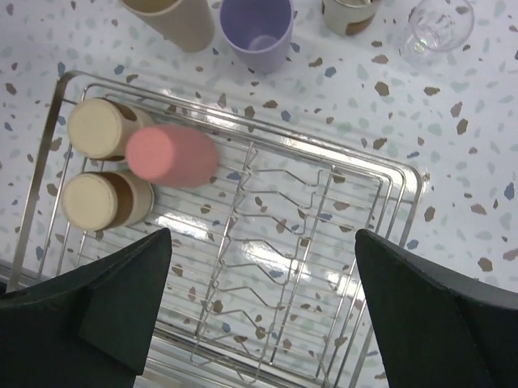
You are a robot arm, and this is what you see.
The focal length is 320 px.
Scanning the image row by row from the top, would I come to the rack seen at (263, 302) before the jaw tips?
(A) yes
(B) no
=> (B)
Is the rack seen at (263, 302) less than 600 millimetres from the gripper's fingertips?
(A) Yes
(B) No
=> (A)
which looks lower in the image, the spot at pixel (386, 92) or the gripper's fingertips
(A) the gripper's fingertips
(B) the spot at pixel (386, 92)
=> (A)
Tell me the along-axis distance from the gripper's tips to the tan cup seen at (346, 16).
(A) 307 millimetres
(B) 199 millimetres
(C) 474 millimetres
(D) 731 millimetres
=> (A)
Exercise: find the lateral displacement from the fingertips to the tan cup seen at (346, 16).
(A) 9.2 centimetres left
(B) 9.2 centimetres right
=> (B)
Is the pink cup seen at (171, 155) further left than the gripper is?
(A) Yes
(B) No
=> (A)
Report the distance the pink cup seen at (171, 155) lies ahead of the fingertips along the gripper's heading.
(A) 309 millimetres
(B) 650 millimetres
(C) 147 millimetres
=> (C)
